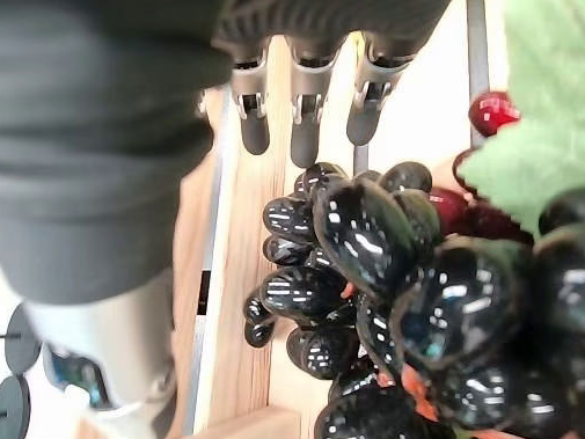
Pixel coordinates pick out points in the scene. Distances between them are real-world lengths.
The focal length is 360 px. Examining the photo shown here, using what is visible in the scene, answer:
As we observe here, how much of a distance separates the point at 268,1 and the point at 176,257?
154 millimetres

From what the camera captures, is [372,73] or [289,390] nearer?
[372,73]

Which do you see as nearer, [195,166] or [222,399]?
[195,166]

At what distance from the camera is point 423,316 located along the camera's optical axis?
0.088 meters

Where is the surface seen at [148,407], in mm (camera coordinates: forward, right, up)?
(77, -32, -41)

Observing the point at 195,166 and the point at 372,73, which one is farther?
the point at 372,73

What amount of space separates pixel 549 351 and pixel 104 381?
9.9 centimetres

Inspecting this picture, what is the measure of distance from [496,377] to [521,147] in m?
0.106

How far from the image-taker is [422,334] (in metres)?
0.088

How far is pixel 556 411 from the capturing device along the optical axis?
89 mm

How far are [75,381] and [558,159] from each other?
17.6cm

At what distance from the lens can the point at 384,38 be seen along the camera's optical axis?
103 millimetres

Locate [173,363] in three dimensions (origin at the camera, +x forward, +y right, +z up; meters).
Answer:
(0.081, -0.027, -0.033)

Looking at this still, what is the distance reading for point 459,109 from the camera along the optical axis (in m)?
0.249

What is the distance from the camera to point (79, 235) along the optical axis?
0.054 m

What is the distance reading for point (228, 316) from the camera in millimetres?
218

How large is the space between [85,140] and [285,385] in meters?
0.235

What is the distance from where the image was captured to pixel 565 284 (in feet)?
0.281

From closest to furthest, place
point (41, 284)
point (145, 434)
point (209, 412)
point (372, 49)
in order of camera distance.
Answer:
point (41, 284), point (145, 434), point (372, 49), point (209, 412)

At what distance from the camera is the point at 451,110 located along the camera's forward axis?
0.825ft

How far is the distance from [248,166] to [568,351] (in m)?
0.192

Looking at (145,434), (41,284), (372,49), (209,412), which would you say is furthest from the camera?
(209,412)

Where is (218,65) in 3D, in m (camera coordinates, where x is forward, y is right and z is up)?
(0.059, -0.012, 0.025)
